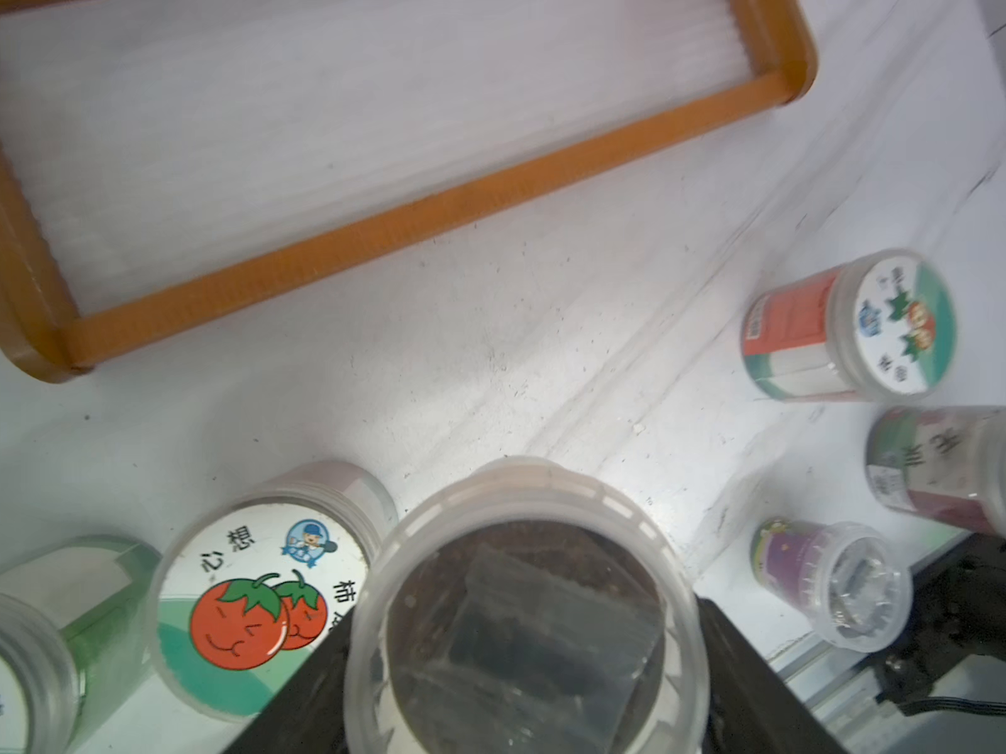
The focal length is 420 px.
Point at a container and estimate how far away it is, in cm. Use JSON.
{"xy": [853, 333], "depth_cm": 22.3}
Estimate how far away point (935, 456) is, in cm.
28.6
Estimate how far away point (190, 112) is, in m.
0.228
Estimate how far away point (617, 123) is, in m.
0.285
